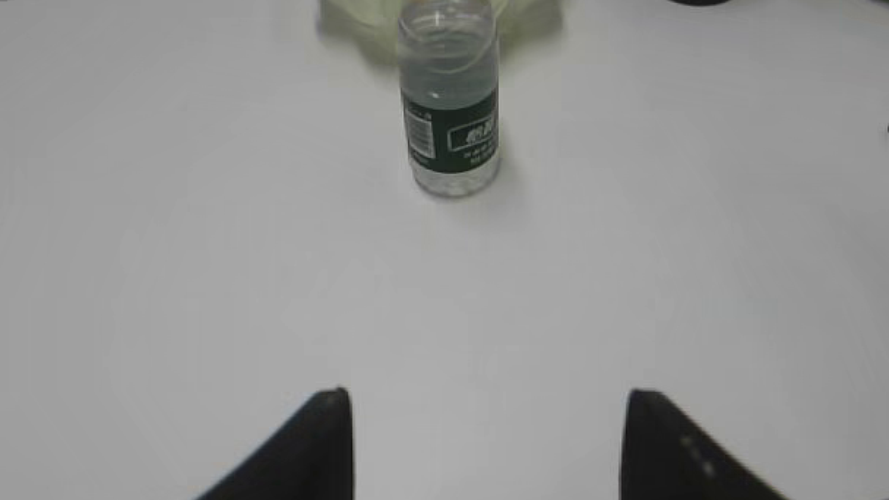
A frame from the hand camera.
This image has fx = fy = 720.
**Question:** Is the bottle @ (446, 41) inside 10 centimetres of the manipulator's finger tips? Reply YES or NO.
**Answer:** NO

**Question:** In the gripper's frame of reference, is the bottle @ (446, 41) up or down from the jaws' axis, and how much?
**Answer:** 4.2 centimetres up

